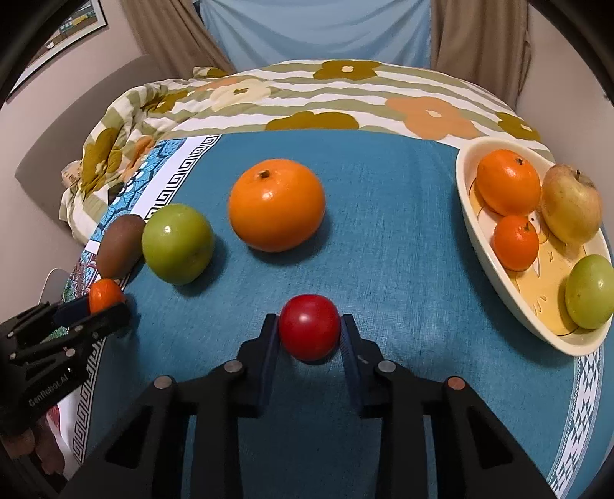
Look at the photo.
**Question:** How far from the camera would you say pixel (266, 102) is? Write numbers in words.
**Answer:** sixty-six centimetres

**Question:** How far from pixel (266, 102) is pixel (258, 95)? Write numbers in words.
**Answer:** eight centimetres

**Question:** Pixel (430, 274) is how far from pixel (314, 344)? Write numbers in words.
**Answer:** eight centimetres

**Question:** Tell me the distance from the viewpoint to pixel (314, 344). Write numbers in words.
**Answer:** ten centimetres

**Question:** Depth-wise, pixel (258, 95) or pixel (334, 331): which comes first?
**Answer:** pixel (334, 331)

